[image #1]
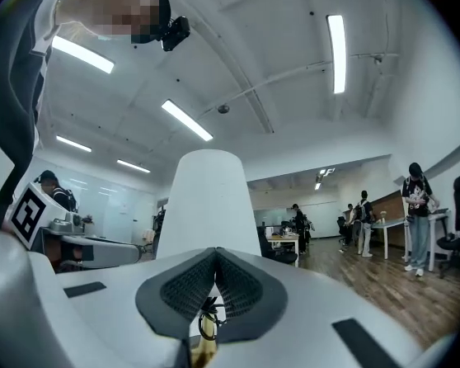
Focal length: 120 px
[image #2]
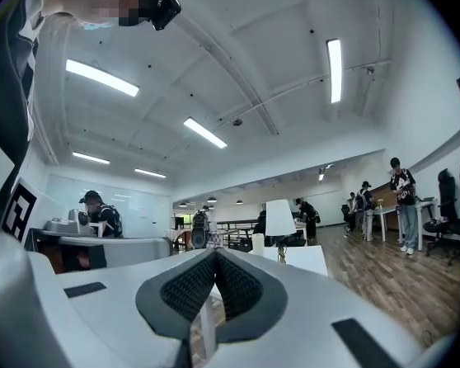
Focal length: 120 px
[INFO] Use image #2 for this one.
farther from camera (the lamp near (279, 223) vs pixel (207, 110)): pixel (207, 110)
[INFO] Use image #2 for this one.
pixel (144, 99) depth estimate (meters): 2.0
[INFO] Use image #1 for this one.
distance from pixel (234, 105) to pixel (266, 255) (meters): 3.0
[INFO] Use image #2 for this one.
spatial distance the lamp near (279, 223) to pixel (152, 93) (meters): 3.0
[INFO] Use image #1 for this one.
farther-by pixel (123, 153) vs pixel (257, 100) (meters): 1.7
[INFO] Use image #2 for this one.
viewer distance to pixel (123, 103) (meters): 1.9
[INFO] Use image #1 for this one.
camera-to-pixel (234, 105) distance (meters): 2.4
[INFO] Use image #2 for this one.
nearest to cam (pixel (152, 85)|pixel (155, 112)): pixel (152, 85)
